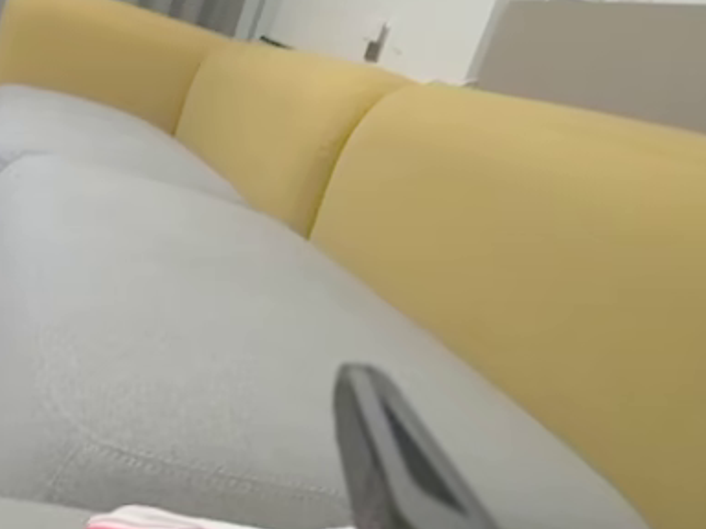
1. depth from camera for the point at [460, 303]
Write numbers in words.
One hundred twenty-five centimetres.
2. Relative to the camera, is the point at [50, 184] farther off than the point at [68, 61]?
Nope.
3. What depth does the camera see the point at [526, 504] at? Write numbers in words.
Seventy-three centimetres.
4. How much is the distance from the point at [460, 303] to the point at [569, 173]? Write numbers in words.
Twenty-two centimetres.
